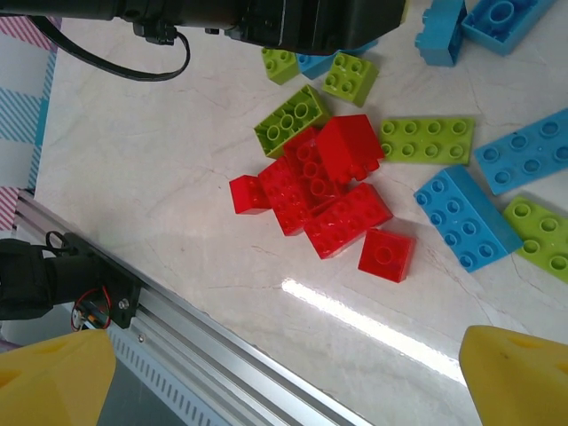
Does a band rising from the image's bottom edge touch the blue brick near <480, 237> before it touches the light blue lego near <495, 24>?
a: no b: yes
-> b
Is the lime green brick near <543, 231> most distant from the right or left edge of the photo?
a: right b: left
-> b
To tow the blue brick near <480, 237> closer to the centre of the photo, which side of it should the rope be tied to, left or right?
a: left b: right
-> a
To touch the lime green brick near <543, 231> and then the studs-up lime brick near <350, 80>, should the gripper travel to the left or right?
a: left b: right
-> a
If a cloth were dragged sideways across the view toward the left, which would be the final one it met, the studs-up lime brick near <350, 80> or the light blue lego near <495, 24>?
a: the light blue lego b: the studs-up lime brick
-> b
